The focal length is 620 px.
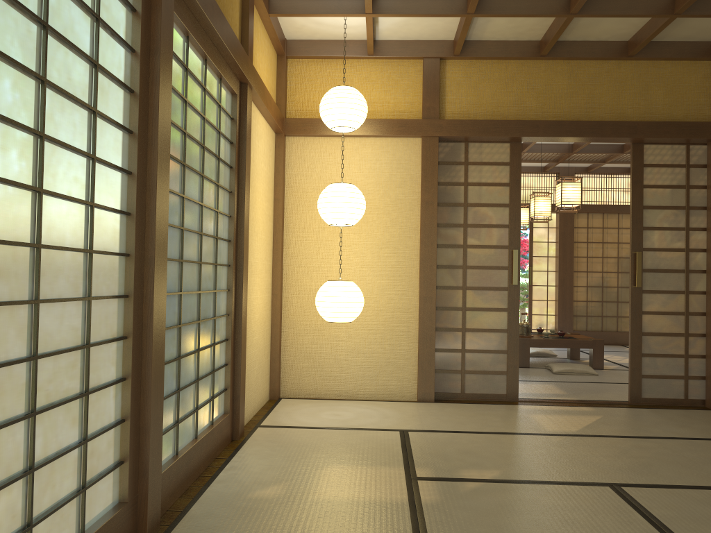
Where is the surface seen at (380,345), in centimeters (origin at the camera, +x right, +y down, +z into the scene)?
(21, 67, 521)

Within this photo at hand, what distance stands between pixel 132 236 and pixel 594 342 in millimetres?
6310

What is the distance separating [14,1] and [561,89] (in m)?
4.57

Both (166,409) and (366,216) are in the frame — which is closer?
(166,409)

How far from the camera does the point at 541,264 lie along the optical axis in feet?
34.7

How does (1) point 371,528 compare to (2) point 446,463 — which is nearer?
(1) point 371,528

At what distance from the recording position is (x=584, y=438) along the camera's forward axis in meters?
3.98

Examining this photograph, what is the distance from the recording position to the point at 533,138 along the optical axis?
5.18 metres

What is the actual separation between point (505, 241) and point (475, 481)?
267 cm

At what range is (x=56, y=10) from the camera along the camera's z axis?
1.74 metres

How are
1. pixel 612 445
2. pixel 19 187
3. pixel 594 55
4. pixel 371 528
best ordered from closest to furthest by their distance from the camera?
pixel 19 187, pixel 371 528, pixel 612 445, pixel 594 55

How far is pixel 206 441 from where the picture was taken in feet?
10.6

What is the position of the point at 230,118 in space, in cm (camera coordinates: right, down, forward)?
(-76, -90, 373)

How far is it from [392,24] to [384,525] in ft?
12.5

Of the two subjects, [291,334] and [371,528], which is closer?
[371,528]

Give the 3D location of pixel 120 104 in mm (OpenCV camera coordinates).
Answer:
(-828, -571, 2169)

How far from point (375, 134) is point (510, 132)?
1.12 metres

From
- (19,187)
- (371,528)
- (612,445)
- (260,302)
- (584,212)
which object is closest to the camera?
(19,187)

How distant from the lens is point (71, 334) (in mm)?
1851

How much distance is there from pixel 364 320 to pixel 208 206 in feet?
7.44

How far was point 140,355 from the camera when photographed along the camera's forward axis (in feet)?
7.60

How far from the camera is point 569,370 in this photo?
6805 mm

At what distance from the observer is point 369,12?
14.3 ft
